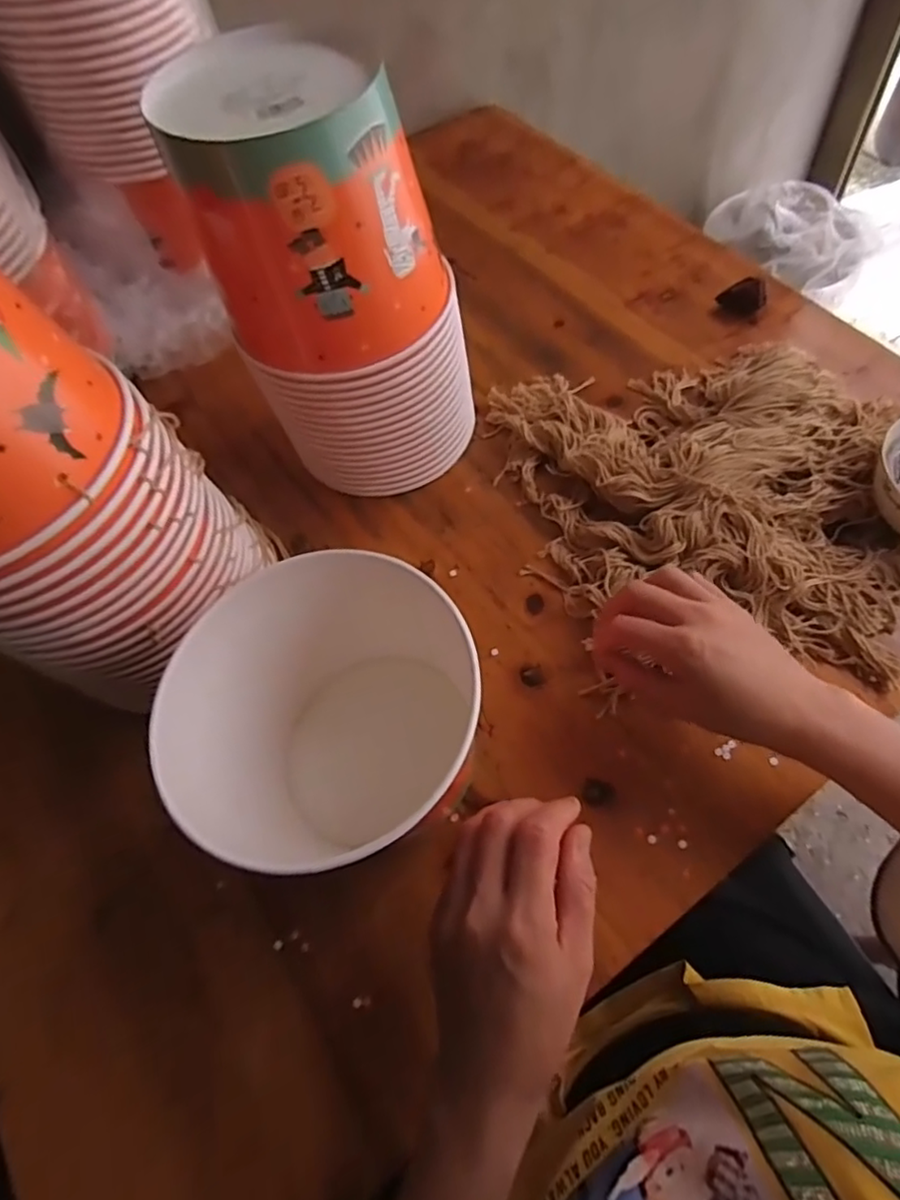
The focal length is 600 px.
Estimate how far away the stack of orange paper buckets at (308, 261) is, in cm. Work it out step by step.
Edge pixels: (236, 31), (426, 485)
Actual size ~ 35.5 cm
Apparent size = sqrt((426 - 236)**2 + (485 - 31)**2) = 492 px
Depth = focal length * actual size / apparent size = 600 * 35.5 / 492 = 43.3 cm
